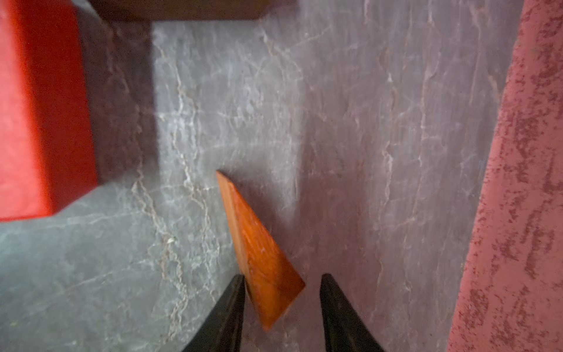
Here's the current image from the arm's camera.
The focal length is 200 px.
How distant is the orange-brown wedge from the gripper fingertips?
Answer: 0.016 meters
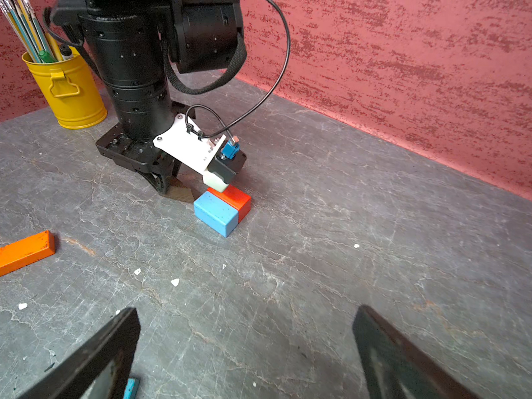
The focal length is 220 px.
How distant is the cube at <212, 209> from the gripper fingertips?
(A) 0.430 meters
(B) 0.210 meters
(C) 0.882 meters
Answer: (B) 0.210 meters
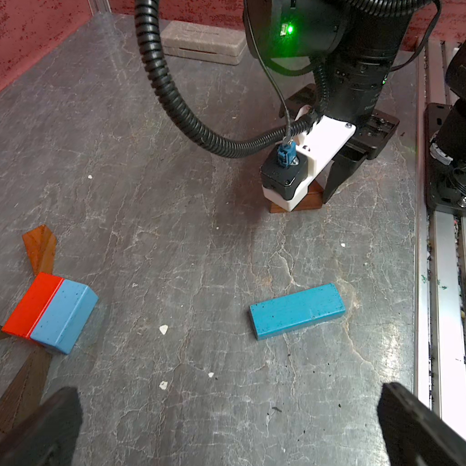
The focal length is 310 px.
How distant is the blue bar at <316, 305> from the gripper fingertips?
(A) 0.118 meters
(B) 0.223 meters
(C) 0.798 meters
(D) 0.421 meters
Answer: (B) 0.223 meters
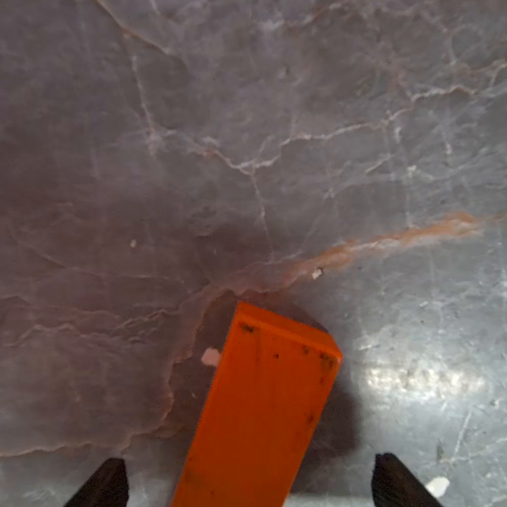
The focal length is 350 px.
How distant is the orange bar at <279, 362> from the gripper fingertips?
(A) 0.033 meters
(B) 0.120 meters
(C) 0.078 meters
(D) 0.051 meters
Answer: (A) 0.033 meters
